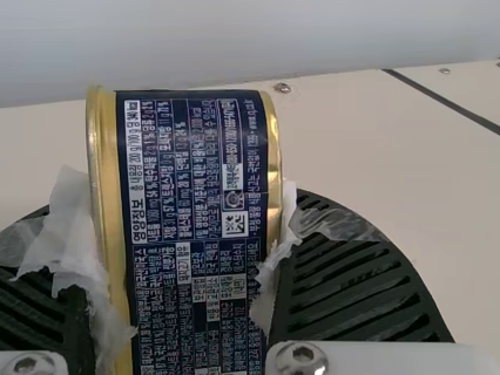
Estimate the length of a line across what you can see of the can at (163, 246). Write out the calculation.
Physical size ≈ 4.2 cm
Endpoints: (100, 252), (277, 237)
Size in the image = √((277 - 100)² + (252 - 237)²) = 178 px
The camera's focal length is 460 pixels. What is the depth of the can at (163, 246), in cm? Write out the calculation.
Depth = focal length × physical size / size in the image = 460 × 4.2 / 178 = 10.9 cm
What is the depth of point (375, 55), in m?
0.510
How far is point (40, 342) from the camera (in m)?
0.079
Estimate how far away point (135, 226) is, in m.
0.105
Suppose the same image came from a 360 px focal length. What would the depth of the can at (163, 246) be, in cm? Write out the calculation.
Depth = focal length × physical size / size in the image = 360 × 4.2 / 178 = 8.5 cm
